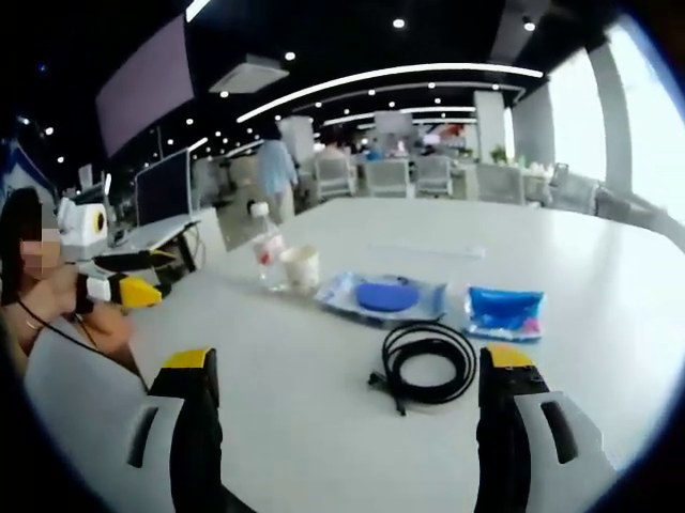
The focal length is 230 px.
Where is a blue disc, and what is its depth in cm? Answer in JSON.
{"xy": [375, 296], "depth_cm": 36.7}
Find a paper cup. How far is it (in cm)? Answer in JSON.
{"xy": [301, 259], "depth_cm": 41.6}
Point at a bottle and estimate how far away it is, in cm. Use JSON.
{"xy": [268, 245], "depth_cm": 40.3}
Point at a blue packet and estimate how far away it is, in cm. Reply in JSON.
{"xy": [500, 314], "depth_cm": 27.0}
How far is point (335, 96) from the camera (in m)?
4.546
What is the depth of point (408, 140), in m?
3.110
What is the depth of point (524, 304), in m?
0.252
